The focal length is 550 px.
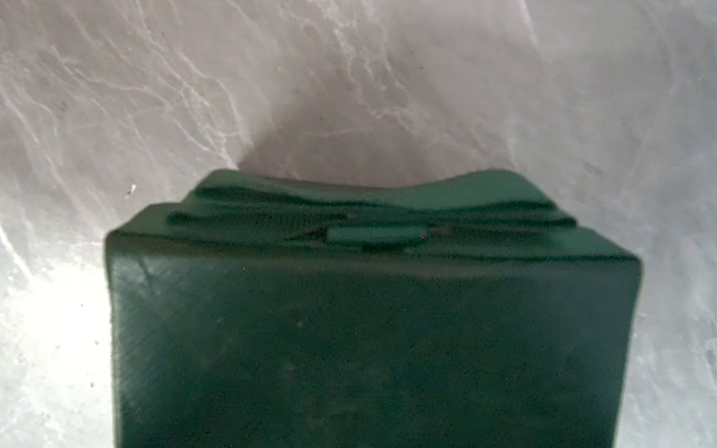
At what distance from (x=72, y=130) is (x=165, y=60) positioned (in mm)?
31

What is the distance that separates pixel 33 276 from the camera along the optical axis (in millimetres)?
155

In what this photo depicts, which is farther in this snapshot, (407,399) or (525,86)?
(525,86)

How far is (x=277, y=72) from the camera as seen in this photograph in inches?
5.63

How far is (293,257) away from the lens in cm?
8.6

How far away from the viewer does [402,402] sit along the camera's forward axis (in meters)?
0.090

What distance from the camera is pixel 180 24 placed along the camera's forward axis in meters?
0.141

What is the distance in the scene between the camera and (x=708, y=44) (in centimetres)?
14.0

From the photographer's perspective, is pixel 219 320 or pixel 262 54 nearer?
pixel 219 320

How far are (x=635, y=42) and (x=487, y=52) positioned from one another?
0.039 meters

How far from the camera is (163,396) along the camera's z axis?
89mm

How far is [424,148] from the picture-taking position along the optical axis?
0.146 meters

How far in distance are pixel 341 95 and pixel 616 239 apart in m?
0.084

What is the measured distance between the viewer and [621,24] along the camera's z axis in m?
0.140

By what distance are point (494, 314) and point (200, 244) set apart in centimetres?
4.7

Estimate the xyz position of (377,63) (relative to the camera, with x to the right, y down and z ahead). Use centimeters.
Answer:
(0.5, -4.0, 14.2)

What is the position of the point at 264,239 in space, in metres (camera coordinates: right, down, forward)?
(-0.015, 0.002, 0.087)

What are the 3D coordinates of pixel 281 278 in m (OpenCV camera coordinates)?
(-0.012, 0.008, 0.085)

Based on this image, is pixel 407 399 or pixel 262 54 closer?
pixel 407 399

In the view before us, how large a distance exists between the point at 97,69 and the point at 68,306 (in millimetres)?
62
